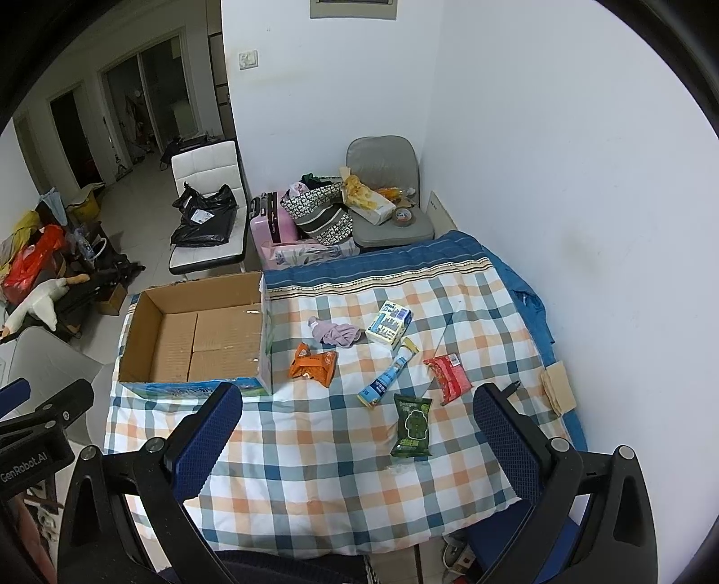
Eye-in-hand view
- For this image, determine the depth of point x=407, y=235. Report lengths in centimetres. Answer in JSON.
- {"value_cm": 129.1}
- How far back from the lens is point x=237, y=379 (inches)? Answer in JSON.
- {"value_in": 17.6}
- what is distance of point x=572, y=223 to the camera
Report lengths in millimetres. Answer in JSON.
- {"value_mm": 484}
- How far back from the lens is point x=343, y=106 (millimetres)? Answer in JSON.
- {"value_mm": 1104}
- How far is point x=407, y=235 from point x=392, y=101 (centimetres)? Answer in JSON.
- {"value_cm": 70.0}
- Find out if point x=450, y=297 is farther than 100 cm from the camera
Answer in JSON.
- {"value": false}
